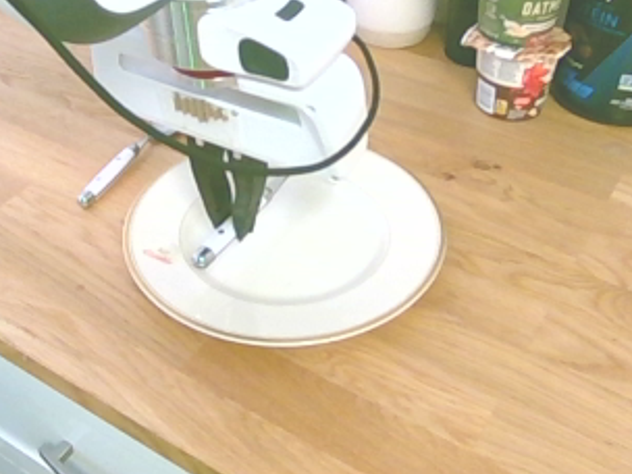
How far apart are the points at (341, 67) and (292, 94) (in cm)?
3.7
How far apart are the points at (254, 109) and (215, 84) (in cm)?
3.2
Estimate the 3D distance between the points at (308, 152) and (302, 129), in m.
0.017
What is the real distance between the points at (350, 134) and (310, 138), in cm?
2.4
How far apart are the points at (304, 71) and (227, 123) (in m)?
0.096
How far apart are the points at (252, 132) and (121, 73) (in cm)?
10.6
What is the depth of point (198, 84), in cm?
53.0
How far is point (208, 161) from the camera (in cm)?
58.0
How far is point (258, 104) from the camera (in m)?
0.512
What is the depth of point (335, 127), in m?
0.483
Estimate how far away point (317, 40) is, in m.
0.461
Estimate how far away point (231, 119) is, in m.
0.530
